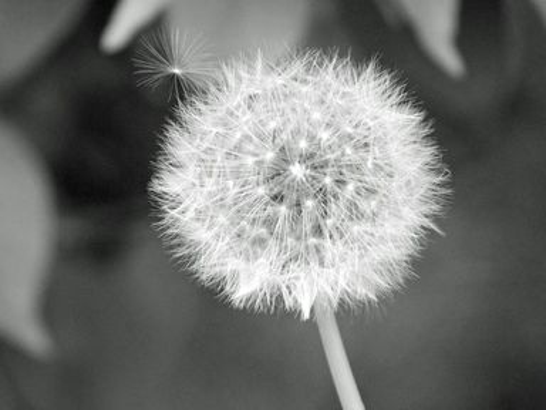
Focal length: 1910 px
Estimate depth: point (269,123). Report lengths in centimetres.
I'd say 25.9cm.
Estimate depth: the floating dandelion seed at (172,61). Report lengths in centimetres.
30.4cm.
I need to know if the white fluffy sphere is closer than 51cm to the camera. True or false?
True.
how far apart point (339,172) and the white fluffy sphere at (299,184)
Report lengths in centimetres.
Around 0.9cm, point to point.
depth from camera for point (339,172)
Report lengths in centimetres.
The camera is 25.8cm from point (339,172).
